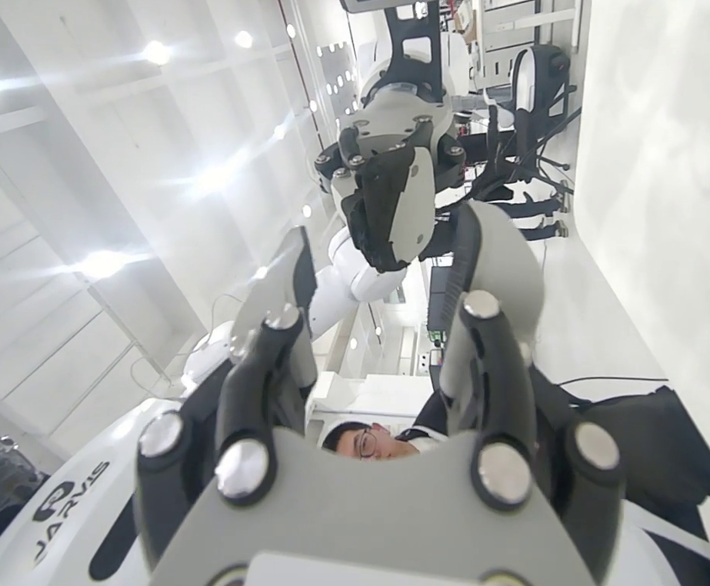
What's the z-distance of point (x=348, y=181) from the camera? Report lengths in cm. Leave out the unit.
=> 17.7
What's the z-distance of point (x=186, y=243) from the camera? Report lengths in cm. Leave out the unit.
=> 463.3
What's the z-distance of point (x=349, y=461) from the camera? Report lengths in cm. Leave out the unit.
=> 6.9
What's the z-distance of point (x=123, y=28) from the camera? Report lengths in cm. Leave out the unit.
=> 371.4
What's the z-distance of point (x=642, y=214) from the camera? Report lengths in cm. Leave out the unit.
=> 29.0
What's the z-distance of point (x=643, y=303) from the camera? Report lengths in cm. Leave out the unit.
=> 31.2
